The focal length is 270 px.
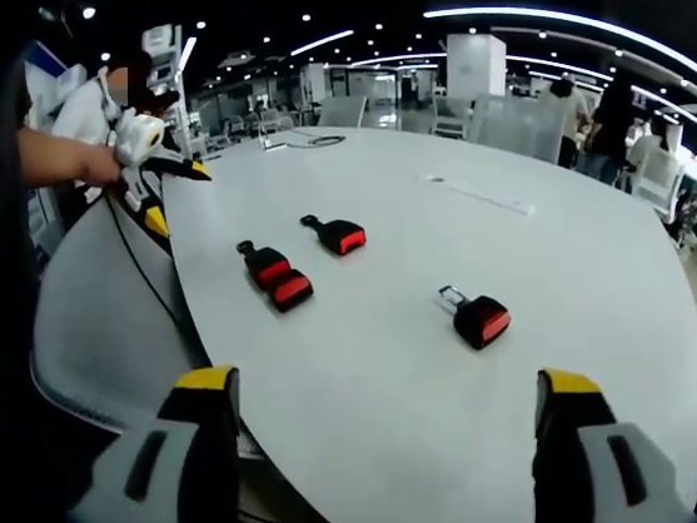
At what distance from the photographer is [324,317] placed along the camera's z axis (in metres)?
0.296

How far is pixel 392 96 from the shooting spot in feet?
17.991

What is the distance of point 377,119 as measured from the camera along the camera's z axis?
5105 mm

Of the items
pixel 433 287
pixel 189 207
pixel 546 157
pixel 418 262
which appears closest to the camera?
pixel 433 287

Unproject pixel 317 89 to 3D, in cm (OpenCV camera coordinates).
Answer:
(-88.3, -425.8, 557.0)

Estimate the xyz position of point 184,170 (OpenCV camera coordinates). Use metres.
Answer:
(-0.272, -0.145, 0.356)

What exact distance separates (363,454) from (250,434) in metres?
0.102

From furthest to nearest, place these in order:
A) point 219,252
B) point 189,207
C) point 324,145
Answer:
1. point 324,145
2. point 189,207
3. point 219,252

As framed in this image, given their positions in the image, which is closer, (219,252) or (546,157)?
(219,252)

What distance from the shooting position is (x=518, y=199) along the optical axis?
1.662 feet

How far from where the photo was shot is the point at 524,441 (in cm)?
14.6

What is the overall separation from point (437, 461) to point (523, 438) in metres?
0.078

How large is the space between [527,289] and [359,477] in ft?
0.962

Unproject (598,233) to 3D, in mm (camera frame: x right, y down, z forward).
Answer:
(523, -57, 368)

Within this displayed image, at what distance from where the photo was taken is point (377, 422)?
7.53 inches

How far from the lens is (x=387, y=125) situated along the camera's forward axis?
4862 mm

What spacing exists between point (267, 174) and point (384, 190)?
42.6cm

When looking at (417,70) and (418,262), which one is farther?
(417,70)

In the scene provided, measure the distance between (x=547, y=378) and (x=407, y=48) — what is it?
7.316m

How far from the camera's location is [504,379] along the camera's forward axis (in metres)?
0.200

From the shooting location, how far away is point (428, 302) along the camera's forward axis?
11.68 inches

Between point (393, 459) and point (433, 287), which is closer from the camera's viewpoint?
point (393, 459)

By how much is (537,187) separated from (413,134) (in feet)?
2.534
